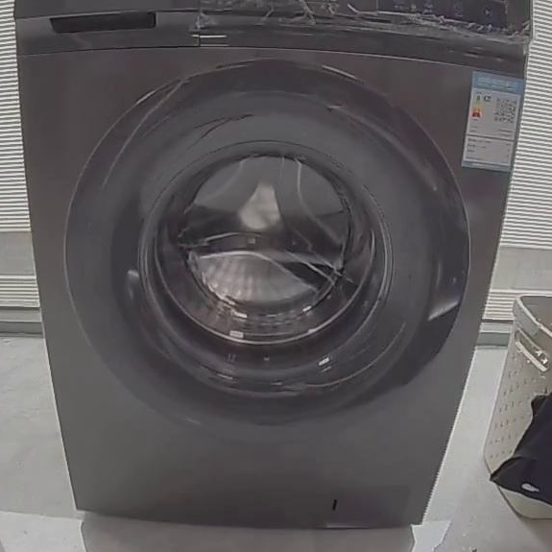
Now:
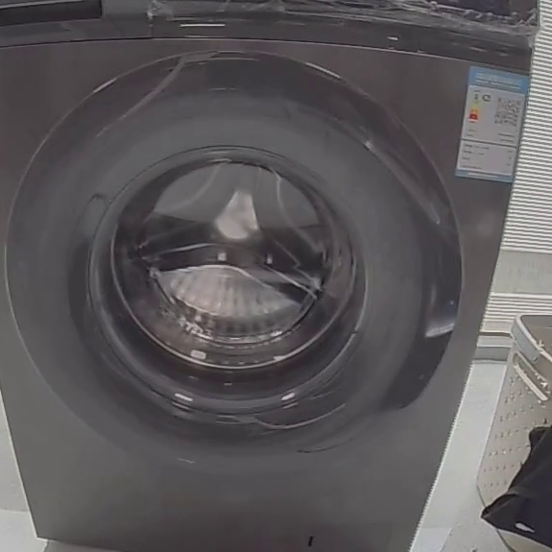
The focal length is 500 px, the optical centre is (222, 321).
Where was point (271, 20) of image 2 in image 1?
[302, 32]
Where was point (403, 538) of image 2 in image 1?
[418, 503]
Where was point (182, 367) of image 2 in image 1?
[223, 344]
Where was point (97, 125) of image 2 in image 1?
[148, 123]
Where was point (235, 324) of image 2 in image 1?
[265, 305]
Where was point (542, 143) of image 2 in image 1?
[539, 135]
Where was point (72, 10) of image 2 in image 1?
[127, 20]
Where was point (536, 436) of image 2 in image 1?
[537, 403]
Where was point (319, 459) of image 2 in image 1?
[343, 425]
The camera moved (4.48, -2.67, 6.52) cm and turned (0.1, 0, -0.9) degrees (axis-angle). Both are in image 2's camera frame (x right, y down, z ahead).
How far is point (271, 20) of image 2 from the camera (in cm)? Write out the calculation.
Same point in image 1: (302, 32)
Lens distortion: too large to triangulate
Depth by eye: about 41.1 cm
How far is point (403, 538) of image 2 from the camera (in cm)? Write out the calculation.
Same point in image 1: (418, 503)
Lens distortion: too large to triangulate
Depth by eye: about 68.9 cm
